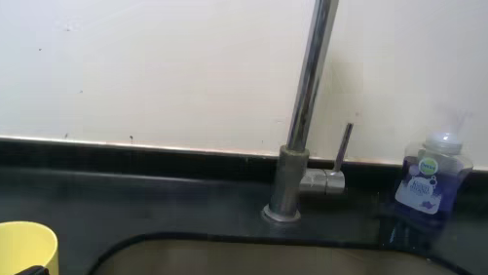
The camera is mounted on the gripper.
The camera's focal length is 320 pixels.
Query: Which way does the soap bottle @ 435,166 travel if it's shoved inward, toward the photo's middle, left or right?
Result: left
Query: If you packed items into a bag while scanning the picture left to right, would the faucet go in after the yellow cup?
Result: yes
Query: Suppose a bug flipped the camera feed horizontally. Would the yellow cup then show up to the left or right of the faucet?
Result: right
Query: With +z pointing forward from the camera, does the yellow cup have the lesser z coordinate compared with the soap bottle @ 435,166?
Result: yes
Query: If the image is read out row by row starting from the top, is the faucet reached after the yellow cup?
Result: no
